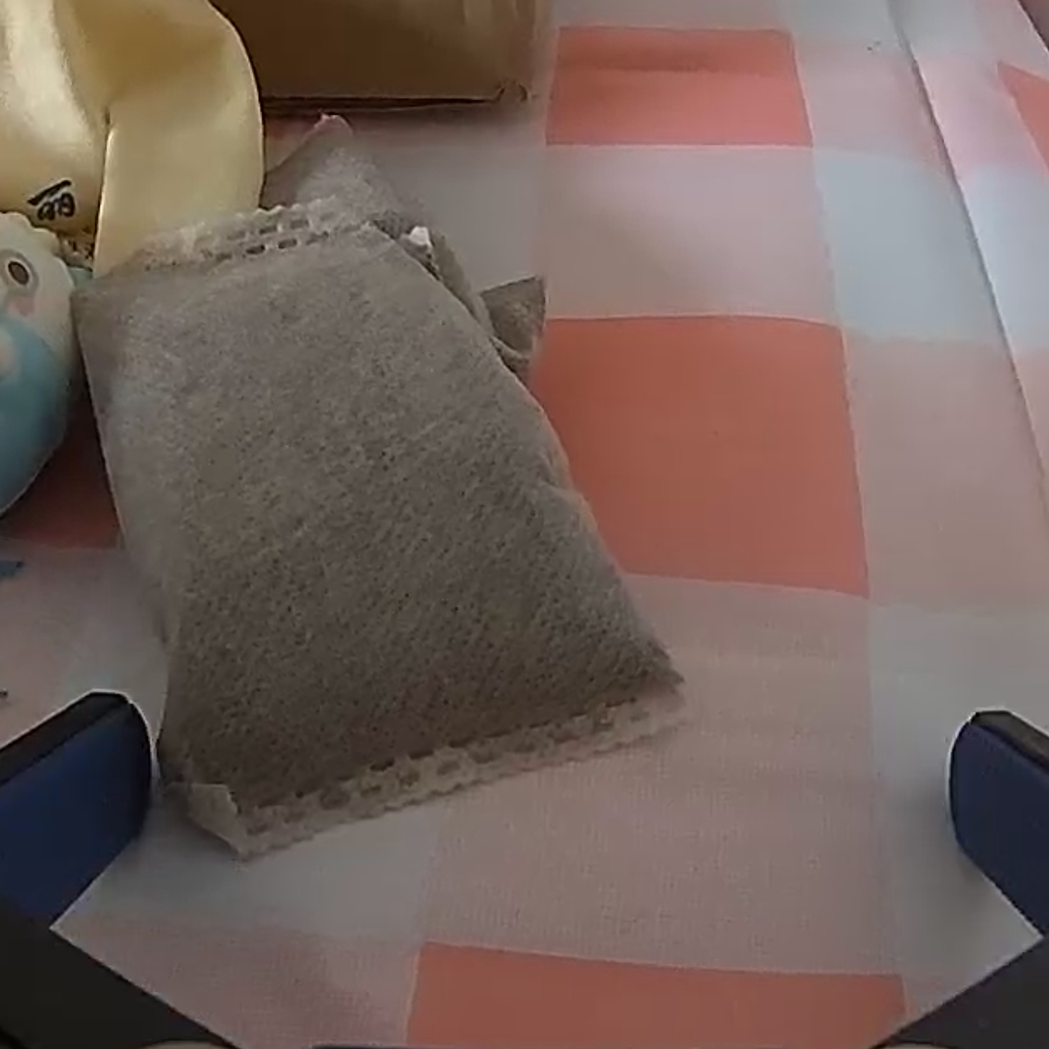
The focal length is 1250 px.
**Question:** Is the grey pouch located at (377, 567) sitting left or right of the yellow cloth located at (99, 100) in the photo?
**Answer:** Right.

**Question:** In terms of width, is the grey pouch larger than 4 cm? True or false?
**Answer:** True.

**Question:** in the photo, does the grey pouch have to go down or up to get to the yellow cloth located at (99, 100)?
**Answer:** Up.

